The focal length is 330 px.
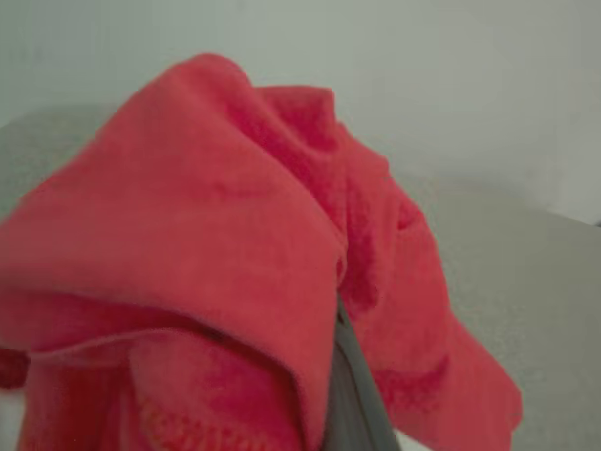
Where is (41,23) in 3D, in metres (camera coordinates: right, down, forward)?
(-0.278, -0.217, 0.362)

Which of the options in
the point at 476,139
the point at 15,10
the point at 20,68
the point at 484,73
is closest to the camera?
the point at 15,10

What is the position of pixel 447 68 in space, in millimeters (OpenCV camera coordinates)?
(198, -211, 448)

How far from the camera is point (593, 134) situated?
1.808 feet

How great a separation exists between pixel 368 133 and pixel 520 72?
0.222 m

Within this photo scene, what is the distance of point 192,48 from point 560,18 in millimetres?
452

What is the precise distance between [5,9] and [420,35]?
18.05 inches

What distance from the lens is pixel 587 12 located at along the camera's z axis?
0.396 metres

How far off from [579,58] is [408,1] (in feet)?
0.895

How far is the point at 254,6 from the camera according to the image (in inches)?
14.69

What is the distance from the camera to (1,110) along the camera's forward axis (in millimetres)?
432

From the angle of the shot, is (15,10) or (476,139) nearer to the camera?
(15,10)

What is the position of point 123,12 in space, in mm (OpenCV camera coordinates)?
(-189, -227, 364)

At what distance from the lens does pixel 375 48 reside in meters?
0.420

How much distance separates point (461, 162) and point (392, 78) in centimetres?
22.3

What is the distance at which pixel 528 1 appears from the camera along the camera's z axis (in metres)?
0.385

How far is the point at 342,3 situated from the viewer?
0.378m

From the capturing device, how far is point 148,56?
1.320 ft

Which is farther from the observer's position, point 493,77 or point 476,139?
point 476,139

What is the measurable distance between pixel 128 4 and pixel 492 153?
1.859 feet

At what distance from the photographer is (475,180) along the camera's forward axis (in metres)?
0.608

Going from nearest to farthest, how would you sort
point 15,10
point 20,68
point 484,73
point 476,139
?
point 15,10 → point 20,68 → point 484,73 → point 476,139

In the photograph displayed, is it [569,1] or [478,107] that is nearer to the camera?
[569,1]
